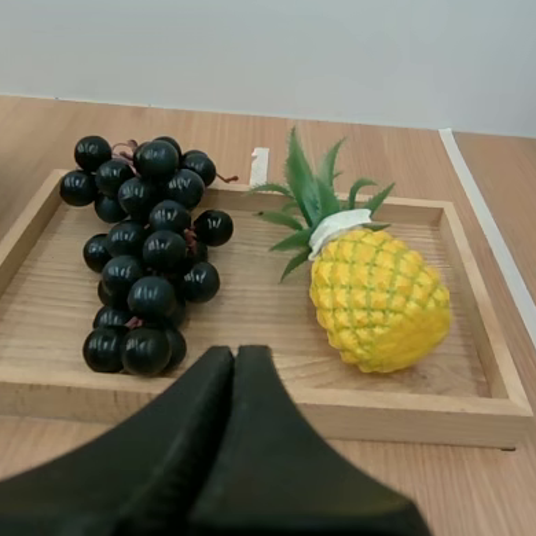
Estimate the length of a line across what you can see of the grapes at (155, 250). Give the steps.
Real span ≈ 7.4 cm
Endpoints: (84, 261), (227, 241)
Span in the image = √((227 − 84)² + (261 − 241)²) = 144 px
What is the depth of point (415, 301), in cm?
22.4
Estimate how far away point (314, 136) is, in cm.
45.7
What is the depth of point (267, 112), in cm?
47.7
